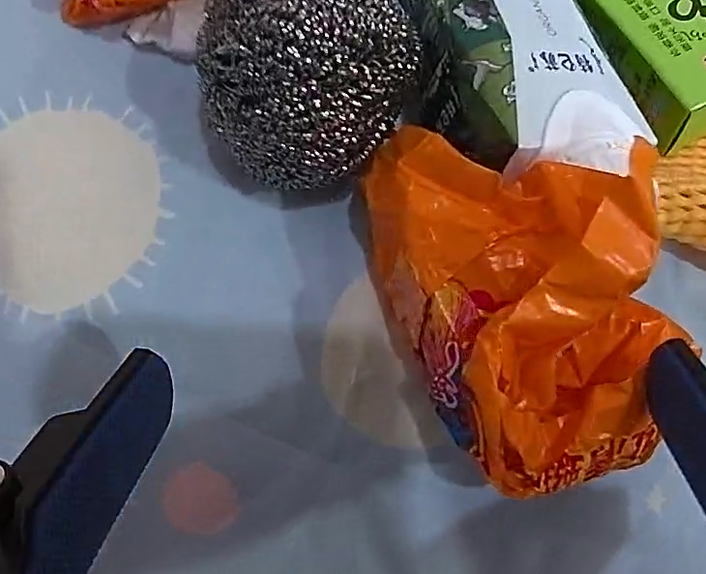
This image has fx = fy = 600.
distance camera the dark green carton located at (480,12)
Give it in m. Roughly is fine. about 0.14 m
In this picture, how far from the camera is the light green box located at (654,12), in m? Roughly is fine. about 0.15 m
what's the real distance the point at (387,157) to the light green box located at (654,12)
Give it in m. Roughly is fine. about 0.10 m
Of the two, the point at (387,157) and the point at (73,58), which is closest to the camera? the point at (387,157)
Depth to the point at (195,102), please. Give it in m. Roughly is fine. about 0.17 m
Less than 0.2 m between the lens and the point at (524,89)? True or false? true
